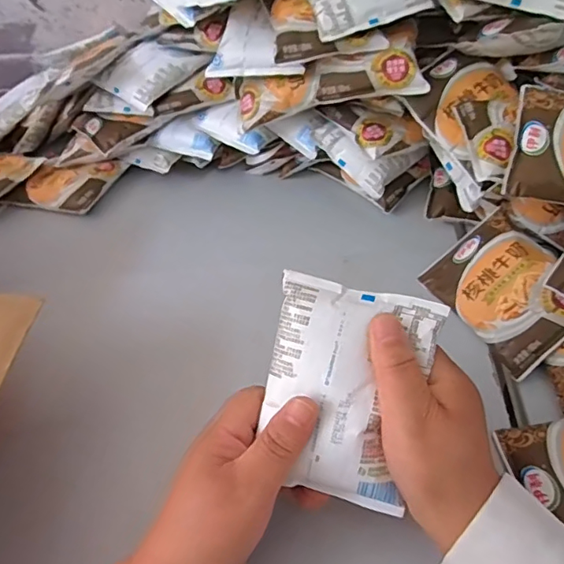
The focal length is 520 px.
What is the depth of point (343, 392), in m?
0.29
